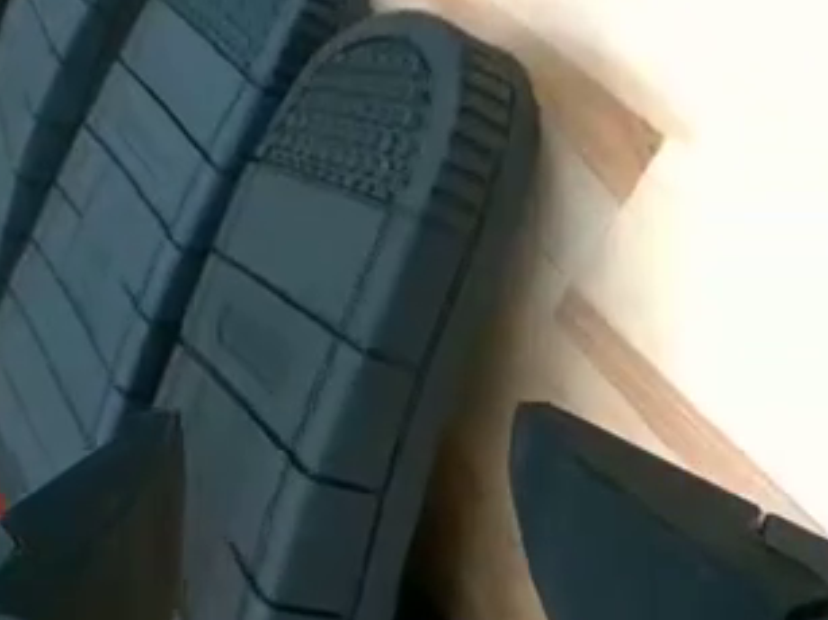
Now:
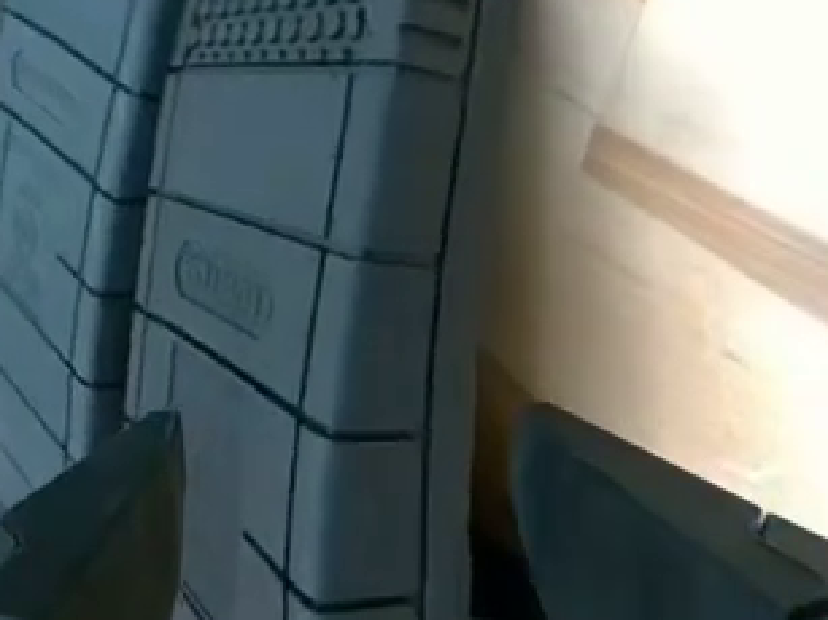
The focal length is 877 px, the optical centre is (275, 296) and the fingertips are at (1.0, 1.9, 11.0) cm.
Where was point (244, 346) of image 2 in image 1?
[259, 394]
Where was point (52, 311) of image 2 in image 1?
[106, 325]
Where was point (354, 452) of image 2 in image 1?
[327, 493]
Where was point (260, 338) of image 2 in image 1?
[273, 391]
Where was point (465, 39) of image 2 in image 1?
[478, 208]
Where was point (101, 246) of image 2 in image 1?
[161, 283]
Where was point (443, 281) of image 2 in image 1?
[423, 386]
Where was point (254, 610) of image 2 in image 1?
[220, 600]
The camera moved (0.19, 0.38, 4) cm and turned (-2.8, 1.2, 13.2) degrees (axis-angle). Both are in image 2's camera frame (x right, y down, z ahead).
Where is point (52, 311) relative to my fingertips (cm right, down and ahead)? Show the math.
Match in image 1: (106, 325)
Lens distortion: small
Without the rotation = (106, 325) rotated by (2.8, -1.2, -13.2) degrees = (94, 323)
Disparity in x = 94 − 52 = 42 px
Pixels from centre = 94 − 275 = -181 px
Depth = (focal length × move right − pixels from centre × move ahead) ÷ disparity = (877 × 0.19 − (-181) × 4) ÷ 42 = (166.63 − (-724)) ÷ 42 = 890.63 ÷ 42 = 21.2 cm
Right of the camera = (x − centre x) × depth ÷ focal length = (52 − 275) × 21.2 ÷ 877 = -5.4 cm
Down from the camera = (y − centre y) × depth ÷ focal length = (311 − 296) × 21.2 ÷ 877 = 0.4 cm
From the fingertips = (right, down, depth) − fingertips = (-5.4, 0.4, 21.2) − (1.0, 1.9, 11.0) = (-6.4, -1.5, 10.2) cm
Between the fingers? no
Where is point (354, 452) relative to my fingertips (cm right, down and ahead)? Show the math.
Match in image 1: (327, 493)
Lens distortion: small
Without the rotation = (327, 493) rotated by (2.8, -1.2, -13.2) degrees = (347, 434)
Disparity in y = 434 − 452 = -18 px
Pixels from centre = 434 − 296 = 138 px
Depth = (focal length × move down − pixels from centre × move ahead) ÷ disparity = (877 × 0.38 − 138 × 4) ÷ (-18) = (333.26 − 552) ÷ (-18) = -218.74 ÷ (-18) = 12.2 cm
Right of the camera = (x − centre x) × depth ÷ focal length = (354 − 275) × 12.2 ÷ 877 = 1.1 cm
Down from the camera = (y − centre y) × depth ÷ focal length = (452 − 296) × 12.2 ÷ 877 = 2.2 cm
From the fingertips = (right, down, depth) − fingertips = (1.1, 2.2, 12.2) − (1.0, 1.9, 11.0) = (0.1, 0.3, 1.2) cm
Between the fingers? maybe
